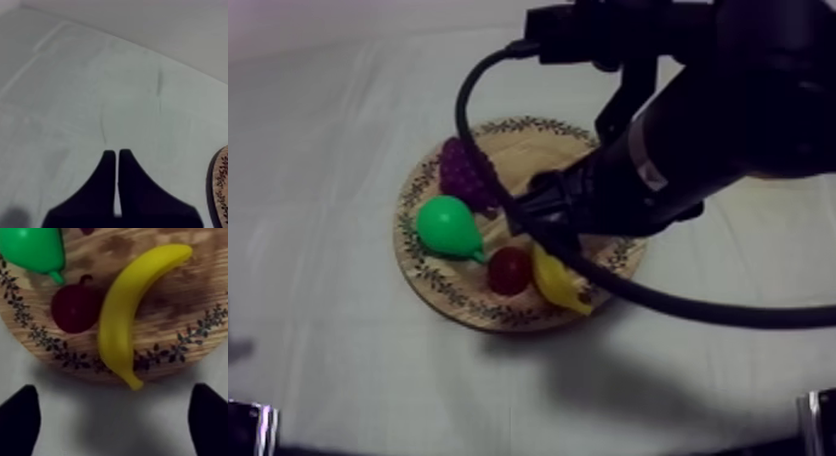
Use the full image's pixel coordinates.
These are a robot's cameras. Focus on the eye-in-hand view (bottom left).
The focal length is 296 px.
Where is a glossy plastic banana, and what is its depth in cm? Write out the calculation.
Pixel: (124, 310)
Endpoints: (113, 371), (159, 246)
Size in the image = sqrt((159 - 113)**2 + (371 - 246)**2) = 133 px
Actual size ~ 12.4 cm
Distance = focal length * actual size / size in the image = 296 * 12.4 / 133 = 27.6 cm
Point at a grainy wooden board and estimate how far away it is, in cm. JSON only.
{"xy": [205, 280], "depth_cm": 29.0}
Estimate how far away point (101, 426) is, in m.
0.308
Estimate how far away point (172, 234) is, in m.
0.296
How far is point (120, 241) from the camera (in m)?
0.301
